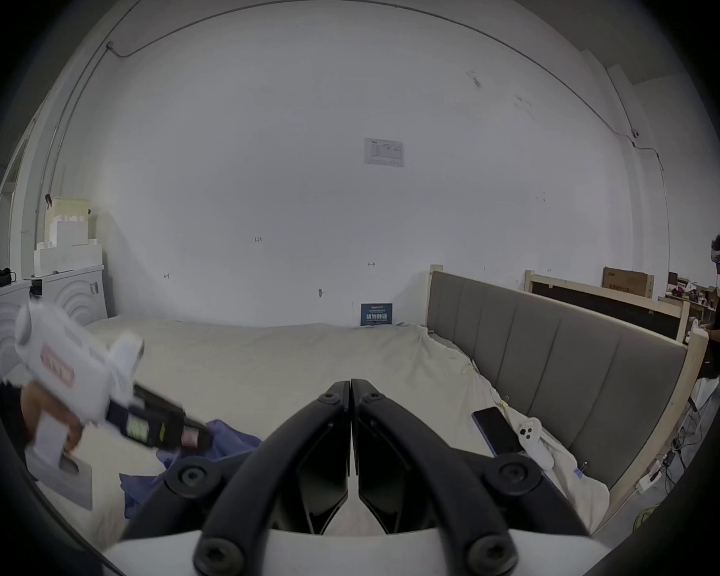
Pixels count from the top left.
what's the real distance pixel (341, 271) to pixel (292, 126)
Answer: The distance is about 87.6cm.
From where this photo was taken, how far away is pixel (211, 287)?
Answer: It's roughly 110.2cm from the lens.
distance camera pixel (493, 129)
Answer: Roughly 114.6cm.
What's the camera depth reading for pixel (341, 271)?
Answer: Approximately 118.6cm.
